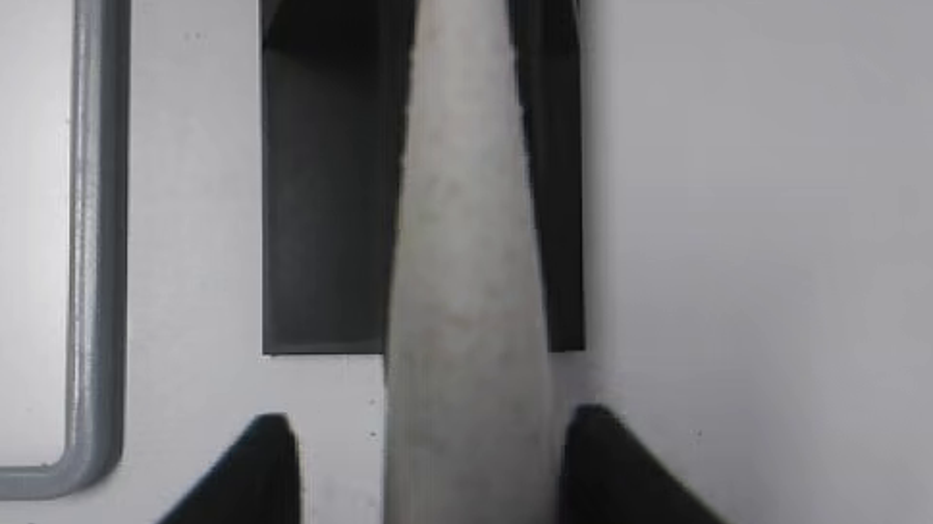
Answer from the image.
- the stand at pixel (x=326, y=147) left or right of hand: left
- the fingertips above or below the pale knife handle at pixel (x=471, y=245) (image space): below
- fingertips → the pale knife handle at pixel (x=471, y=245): 4.1 cm
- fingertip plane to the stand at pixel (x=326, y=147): 12.3 cm
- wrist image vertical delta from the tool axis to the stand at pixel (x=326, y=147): 0.9 cm up
